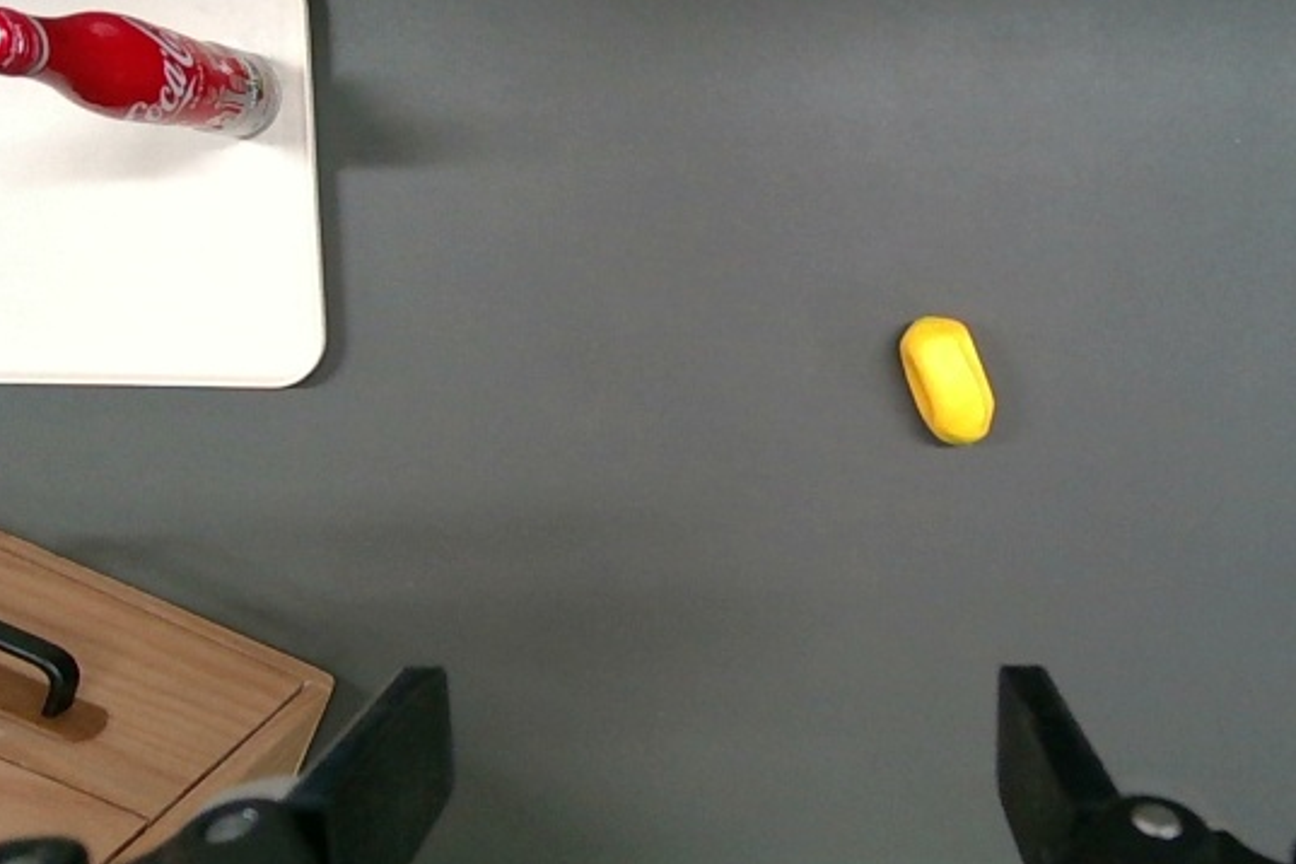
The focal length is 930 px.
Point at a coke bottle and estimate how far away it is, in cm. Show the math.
Location: (124, 68)
Opposite edges: (120, 119), (140, 19)
Size in the image = √((140 - 120)² + (119 - 19)²) = 102 px
True size ≈ 5.1 cm
Distance from the camera = focal length × true size / size in the image = 930 × 5.1 / 102 = 46.5 cm
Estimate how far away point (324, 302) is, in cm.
58.8
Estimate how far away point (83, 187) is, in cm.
57.9
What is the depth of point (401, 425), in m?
0.600
